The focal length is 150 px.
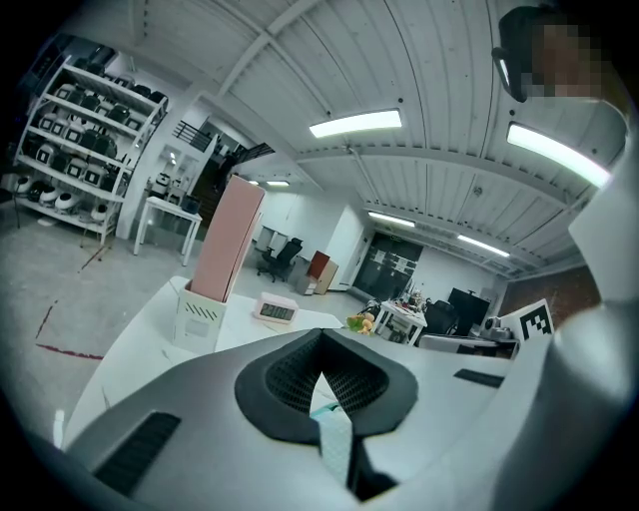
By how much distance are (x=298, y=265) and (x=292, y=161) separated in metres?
2.391

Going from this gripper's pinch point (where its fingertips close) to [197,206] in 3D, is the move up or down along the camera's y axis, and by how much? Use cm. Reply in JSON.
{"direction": "up", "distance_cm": 75.1}

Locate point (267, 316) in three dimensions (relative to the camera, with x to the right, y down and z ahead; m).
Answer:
(-0.169, 0.194, 0.443)

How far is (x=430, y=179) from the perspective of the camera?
2039 mm

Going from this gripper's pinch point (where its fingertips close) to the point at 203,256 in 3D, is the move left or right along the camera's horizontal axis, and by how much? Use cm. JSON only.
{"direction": "left", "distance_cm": 19.3}

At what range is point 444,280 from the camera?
335.7cm

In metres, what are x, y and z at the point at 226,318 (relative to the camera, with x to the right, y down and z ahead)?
(-0.259, 0.173, 0.357)

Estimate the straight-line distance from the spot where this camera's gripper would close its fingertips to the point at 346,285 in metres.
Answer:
4.738

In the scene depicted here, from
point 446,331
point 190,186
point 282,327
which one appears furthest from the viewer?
point 190,186

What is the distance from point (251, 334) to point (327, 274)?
3.300 m

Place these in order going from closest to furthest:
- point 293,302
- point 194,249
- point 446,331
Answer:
point 293,302
point 446,331
point 194,249

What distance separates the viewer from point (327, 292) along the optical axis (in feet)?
13.246

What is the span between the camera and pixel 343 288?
461.3cm

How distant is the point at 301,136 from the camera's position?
241.7 cm

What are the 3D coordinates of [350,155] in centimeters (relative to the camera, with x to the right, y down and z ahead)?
(49.6, -165.9, 219.3)

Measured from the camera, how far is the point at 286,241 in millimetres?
3852

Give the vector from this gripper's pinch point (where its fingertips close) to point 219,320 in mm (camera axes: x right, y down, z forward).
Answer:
(-186, 61, 114)

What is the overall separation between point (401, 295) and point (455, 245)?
222.4 centimetres

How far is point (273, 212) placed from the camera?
465.6cm

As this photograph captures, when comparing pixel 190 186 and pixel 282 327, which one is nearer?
pixel 282 327

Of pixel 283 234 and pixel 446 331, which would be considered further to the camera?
pixel 283 234

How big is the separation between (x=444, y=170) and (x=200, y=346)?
9.607 ft

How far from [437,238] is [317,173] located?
3.560 m

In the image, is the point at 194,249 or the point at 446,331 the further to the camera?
the point at 194,249

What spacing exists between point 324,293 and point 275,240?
1.954m

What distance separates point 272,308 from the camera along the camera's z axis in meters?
0.447

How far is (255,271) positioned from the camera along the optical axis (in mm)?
3099
